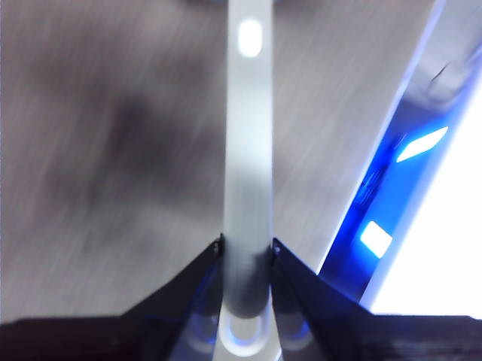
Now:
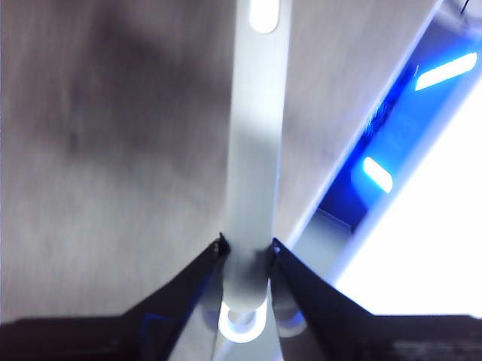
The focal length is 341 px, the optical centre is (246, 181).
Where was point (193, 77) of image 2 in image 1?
[191, 181]
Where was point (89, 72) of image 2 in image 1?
[103, 182]
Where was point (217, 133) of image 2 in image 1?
[214, 227]
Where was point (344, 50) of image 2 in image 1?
[317, 153]
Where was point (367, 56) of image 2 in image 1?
[336, 157]
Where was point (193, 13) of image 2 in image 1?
[190, 131]
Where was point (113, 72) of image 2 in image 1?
[123, 181]
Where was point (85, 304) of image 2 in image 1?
out of view
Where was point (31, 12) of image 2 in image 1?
[53, 135]
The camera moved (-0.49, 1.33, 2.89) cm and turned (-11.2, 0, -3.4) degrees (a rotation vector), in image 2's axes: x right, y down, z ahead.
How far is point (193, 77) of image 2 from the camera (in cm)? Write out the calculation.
Same point in image 1: (191, 181)
Lens distortion: small
Without the rotation = (191, 181) rotated by (11.2, 0, 3.4) degrees = (192, 110)
Parallax in y = 110 − 77 = 33 px
Pixels from centre = 110 − 181 = -71 px
Depth = (focal length × move down − pixels from centre × move ahead) / parallax = (341 × 1.33 − (-71) × 2.89) / 33 = (453.53 − (-205.19)) / 33 = 658.72 / 33 = 20.0 cm
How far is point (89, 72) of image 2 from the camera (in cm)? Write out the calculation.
Same point in image 1: (103, 182)
Lens distortion: small
Without the rotation = (103, 182) rotated by (11.2, 0, 3.4) degrees = (102, 106)
Parallax in y = 106 − 72 = 34 px
Pixels from centre = 106 − 181 = -75 px
Depth = (focal length × move down − pixels from centre × move ahead) / parallax = (341 × 1.33 − (-75) × 2.89) / 34 = (453.53 − (-216.75)) / 34 = 670.28 / 34 = 19.7 cm
